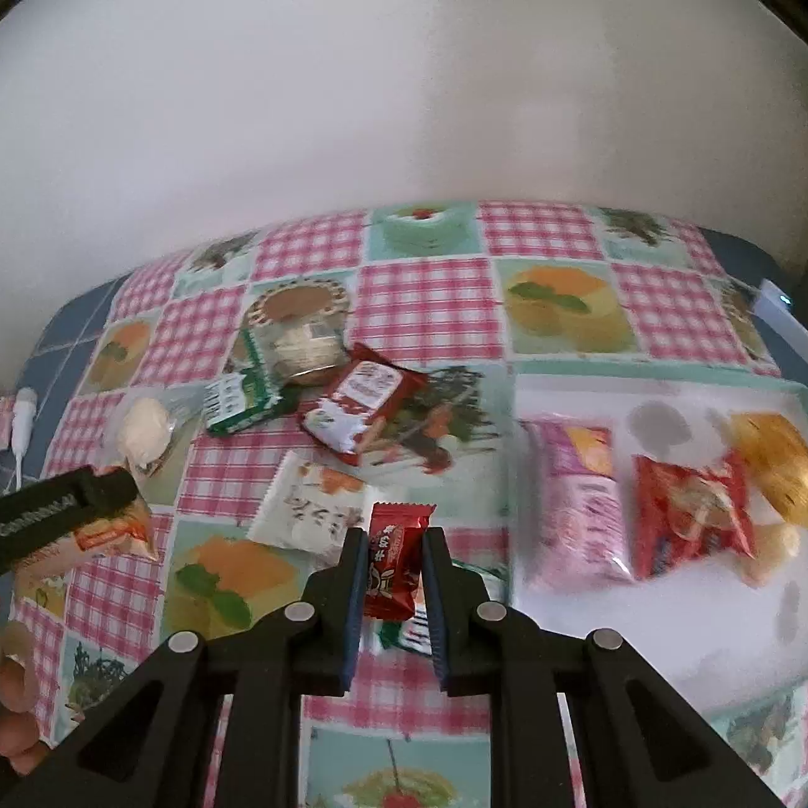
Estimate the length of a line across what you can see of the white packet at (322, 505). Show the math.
True span ~ 5.2 cm
Endpoints: (302, 549), (339, 471)
Span in the image = sqrt((339 - 302)**2 + (549 - 471)**2) = 86 px
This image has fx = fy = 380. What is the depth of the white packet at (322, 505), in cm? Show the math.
Distance = focal length * true span / span in the image = 380 * 5.2 / 86 = 23.0 cm
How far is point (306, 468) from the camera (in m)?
0.24
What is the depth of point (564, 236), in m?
0.32
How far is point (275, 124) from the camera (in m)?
0.32
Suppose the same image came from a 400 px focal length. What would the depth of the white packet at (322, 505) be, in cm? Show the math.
Distance = focal length * true span / span in the image = 400 * 5.2 / 86 = 24.2 cm
